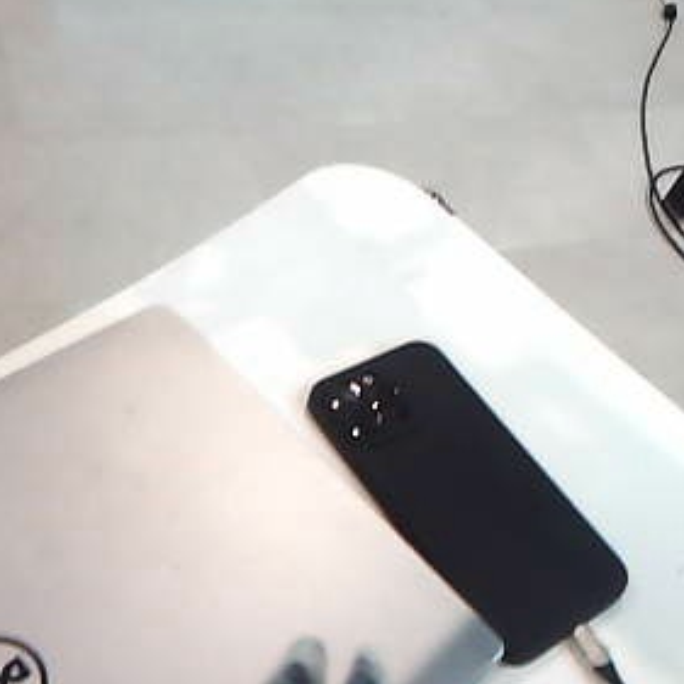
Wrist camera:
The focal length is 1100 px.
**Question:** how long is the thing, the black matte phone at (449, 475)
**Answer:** 16 cm

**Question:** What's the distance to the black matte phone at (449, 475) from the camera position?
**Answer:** 51 cm

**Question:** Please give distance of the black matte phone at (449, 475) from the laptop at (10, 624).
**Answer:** 20 cm

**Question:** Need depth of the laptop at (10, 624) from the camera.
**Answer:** 40 cm

